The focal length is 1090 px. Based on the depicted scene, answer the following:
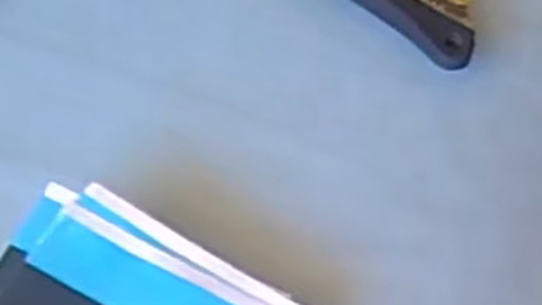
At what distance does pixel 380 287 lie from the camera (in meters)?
0.442

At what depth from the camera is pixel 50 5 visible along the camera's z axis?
0.523m

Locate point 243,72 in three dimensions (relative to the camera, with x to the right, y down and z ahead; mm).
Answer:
(-13, -37, 503)

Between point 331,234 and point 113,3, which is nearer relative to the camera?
point 331,234

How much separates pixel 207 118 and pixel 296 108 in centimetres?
3.9

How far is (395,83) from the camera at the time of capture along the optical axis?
48.8 centimetres

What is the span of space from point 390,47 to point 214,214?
0.365ft

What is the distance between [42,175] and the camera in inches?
18.62

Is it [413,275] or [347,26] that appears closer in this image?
[413,275]

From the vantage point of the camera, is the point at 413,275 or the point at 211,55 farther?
the point at 211,55

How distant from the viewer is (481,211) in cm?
45.6

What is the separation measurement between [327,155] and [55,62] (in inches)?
5.23

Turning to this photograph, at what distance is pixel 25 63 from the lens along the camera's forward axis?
0.506m

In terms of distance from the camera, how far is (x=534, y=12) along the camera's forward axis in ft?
1.697

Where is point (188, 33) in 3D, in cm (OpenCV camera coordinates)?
(-3.8, -5.6, 51.7)

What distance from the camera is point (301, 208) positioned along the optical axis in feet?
1.514

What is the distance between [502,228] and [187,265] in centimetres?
13.2

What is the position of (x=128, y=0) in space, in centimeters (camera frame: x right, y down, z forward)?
(-6.8, -7.3, 53.2)

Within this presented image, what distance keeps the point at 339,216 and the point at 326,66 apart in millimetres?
78

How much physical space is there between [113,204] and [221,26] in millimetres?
125

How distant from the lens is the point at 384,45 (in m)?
0.498
